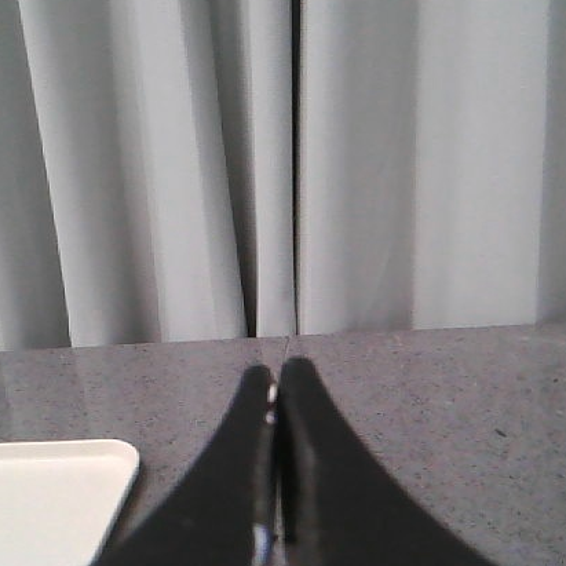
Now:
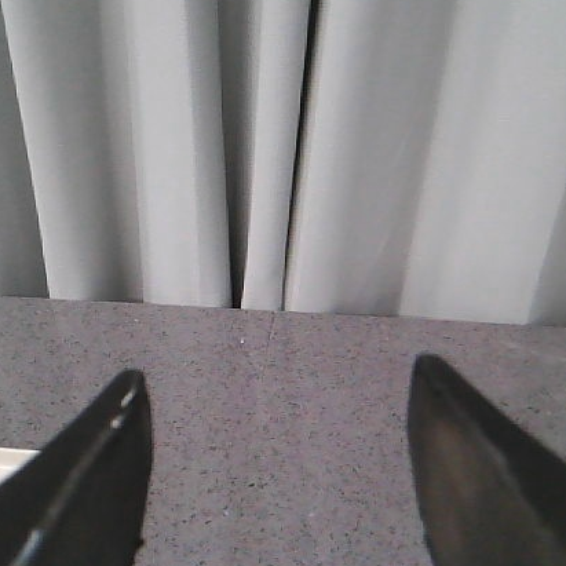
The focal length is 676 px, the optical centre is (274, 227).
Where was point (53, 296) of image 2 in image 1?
[74, 345]
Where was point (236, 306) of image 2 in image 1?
[251, 336]
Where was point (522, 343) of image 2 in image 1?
[534, 335]
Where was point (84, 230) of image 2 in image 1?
[104, 272]
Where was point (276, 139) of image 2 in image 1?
[274, 157]
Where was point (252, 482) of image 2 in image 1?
hidden
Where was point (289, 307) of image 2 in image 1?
[303, 331]
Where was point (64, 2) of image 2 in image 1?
[83, 59]
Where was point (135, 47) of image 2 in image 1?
[145, 90]
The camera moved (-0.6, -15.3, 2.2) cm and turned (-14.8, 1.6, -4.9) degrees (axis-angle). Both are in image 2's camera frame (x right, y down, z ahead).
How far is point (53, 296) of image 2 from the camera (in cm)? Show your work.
In image 1: (74, 345)
Lens distortion: small
Corrected for the turn = (74, 345) rotated by (14.8, -1.6, 4.9) degrees = (53, 151)
Parallax in y = 151 - 296 = -145 px
Pixels from centre = 151 - 227 = -76 px
Depth = (focal length · move down - pixels from centre · move ahead) / parallax = (676 · (-15.3) - (-76) · 2.2) / (-145) = (-10342.8 - (-167.2)) / (-145) = -10175.6 / (-145) = 70.2 cm
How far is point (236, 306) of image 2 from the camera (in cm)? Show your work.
In image 1: (251, 336)
Lens distortion: small
Corrected for the turn = (251, 336) rotated by (14.8, -1.6, 4.9) degrees = (231, 157)
Parallax in y = 157 - 306 = -149 px
Pixels from centre = 157 - 227 = -70 px
Depth = (focal length · move down - pixels from centre · move ahead) / parallax = (676 · (-15.3) - (-70) · 2.2) / (-149) = (-10342.8 - (-154)) / (-149) = -10188.8 / (-149) = 68.4 cm
